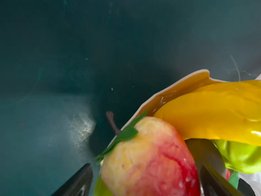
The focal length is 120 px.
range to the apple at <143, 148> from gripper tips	1.4 in
